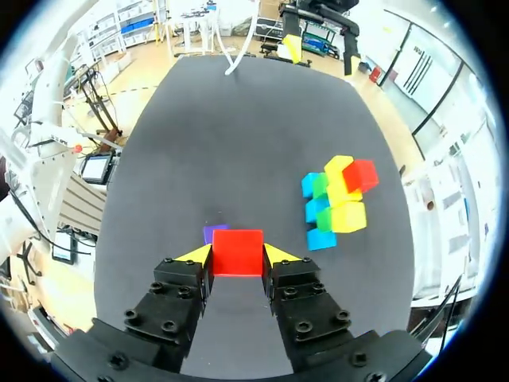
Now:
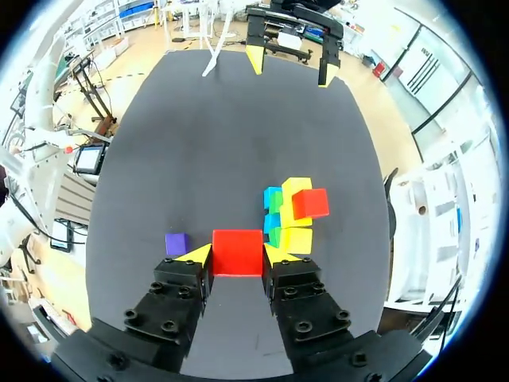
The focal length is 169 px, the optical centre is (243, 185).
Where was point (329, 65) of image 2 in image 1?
[353, 57]
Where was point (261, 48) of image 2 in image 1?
[299, 38]
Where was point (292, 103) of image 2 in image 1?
[310, 101]
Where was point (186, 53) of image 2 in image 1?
[200, 58]
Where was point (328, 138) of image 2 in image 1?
[347, 132]
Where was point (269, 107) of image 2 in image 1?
[290, 104]
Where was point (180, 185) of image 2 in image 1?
[212, 176]
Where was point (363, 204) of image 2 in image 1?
[387, 192]
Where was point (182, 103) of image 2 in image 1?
[205, 100]
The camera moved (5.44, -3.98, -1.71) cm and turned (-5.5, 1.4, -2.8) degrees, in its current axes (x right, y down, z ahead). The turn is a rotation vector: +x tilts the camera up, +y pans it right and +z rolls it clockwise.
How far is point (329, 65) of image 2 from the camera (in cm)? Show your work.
In image 1: (353, 57)
Lens distortion: too large to triangulate
Depth by eye ≈ 15.8 cm
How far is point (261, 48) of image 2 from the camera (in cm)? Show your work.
In image 1: (299, 38)
Lens distortion: too large to triangulate
Depth by eye ≈ 15.0 cm
